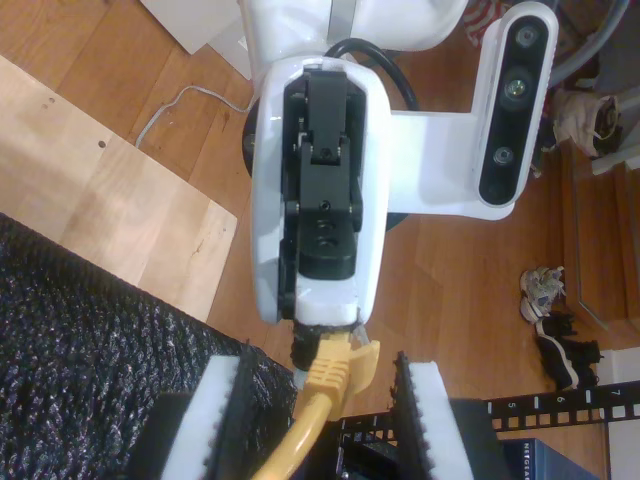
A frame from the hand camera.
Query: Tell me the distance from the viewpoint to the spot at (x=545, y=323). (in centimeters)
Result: roughly 285.2 cm
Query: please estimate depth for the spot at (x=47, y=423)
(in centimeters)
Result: roughly 43.9 cm
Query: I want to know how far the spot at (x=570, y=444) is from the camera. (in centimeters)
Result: roughly 270.3 cm
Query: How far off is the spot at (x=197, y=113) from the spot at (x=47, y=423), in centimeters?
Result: roughly 149.0 cm
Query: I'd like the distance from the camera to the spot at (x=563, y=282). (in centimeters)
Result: roughly 295.5 cm
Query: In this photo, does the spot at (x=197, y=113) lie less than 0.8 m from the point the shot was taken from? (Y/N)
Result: N
